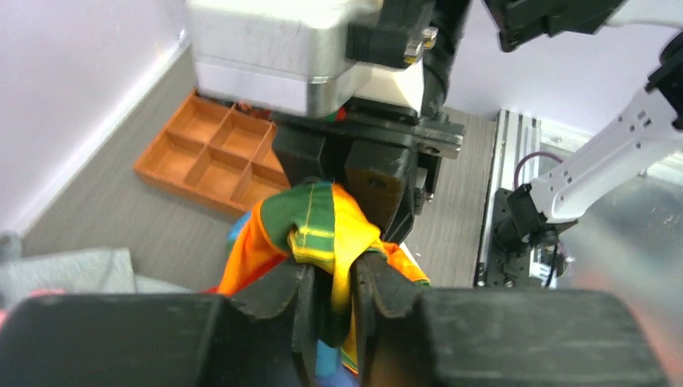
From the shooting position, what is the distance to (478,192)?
657mm

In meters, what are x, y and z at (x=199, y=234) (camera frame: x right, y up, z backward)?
(-0.233, -0.063, -0.570)

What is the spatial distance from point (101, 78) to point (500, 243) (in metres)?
0.763

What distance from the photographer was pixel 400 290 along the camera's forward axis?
0.082 meters

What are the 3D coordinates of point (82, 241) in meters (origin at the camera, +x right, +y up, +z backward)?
(-0.410, -0.072, -0.546)

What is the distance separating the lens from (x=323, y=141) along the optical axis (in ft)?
0.440

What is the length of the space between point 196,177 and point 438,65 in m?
0.526

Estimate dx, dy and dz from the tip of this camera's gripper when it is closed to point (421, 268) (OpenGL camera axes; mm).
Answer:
(135, -102, -427)

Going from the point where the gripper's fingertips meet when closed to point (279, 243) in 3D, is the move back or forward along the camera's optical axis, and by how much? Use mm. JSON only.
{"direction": "back", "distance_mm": 25}

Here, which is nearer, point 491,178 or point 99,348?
point 99,348

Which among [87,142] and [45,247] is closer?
[45,247]

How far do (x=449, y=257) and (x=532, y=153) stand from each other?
30.9cm

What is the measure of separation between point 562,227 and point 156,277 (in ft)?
1.963

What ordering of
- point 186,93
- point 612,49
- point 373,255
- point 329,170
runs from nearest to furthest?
point 373,255
point 329,170
point 612,49
point 186,93

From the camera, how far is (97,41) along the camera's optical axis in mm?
589

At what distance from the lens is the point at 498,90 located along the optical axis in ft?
2.404

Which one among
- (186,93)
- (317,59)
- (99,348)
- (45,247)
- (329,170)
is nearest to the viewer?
(99,348)

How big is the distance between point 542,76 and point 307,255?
74.7 centimetres

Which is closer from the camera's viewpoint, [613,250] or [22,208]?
[22,208]

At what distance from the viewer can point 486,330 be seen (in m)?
0.032

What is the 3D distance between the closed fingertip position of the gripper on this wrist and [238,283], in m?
0.047

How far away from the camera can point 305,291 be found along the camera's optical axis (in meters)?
0.092

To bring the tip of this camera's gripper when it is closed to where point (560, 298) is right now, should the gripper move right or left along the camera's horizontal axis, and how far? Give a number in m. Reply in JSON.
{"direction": "right", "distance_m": 0.024}

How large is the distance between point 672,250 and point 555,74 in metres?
0.387

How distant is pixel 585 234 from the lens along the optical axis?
63.1cm

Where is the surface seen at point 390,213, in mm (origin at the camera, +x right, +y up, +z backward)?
(20, -7, -144)

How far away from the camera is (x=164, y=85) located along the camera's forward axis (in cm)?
72.0
